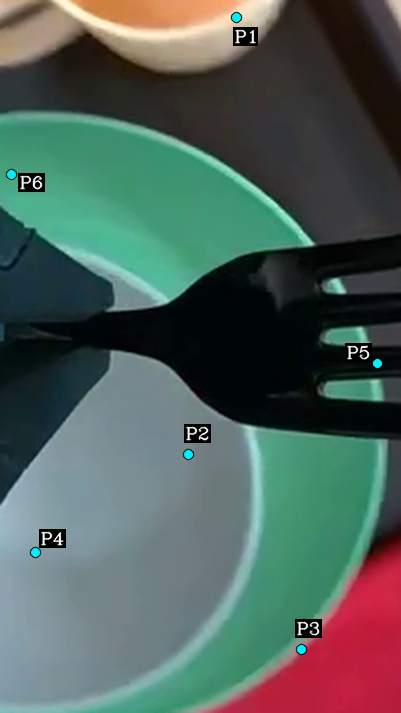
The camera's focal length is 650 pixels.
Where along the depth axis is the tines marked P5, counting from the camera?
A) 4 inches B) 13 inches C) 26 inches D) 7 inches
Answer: A
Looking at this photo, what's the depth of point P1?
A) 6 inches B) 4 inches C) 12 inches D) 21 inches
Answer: A
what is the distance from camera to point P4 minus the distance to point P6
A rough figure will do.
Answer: 2 inches
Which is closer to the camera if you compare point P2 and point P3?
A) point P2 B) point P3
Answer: A
